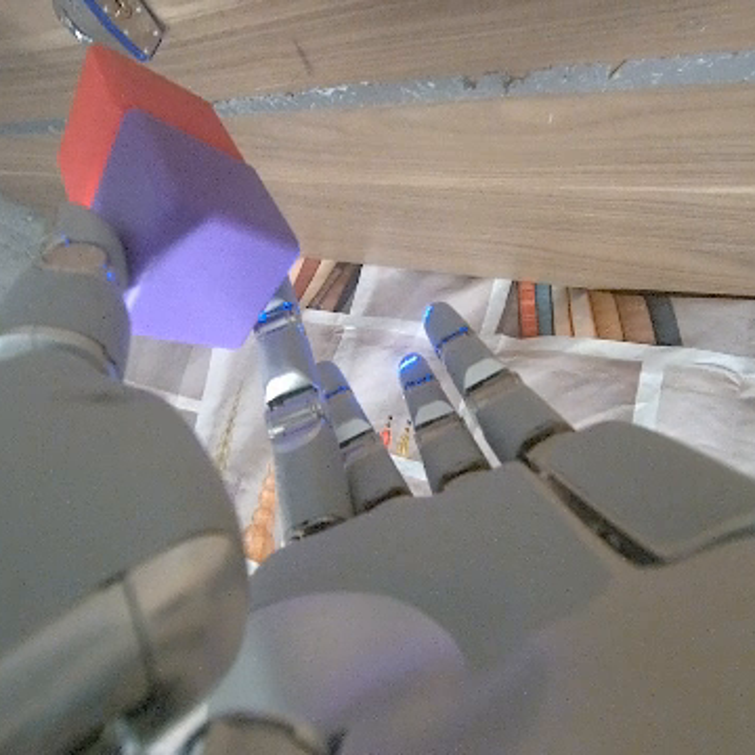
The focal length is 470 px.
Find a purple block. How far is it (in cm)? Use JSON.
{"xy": [185, 202], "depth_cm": 11.2}
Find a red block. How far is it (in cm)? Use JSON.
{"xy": [133, 95], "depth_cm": 13.3}
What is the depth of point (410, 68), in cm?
29.5
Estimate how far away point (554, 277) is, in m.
0.50
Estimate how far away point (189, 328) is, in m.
0.13
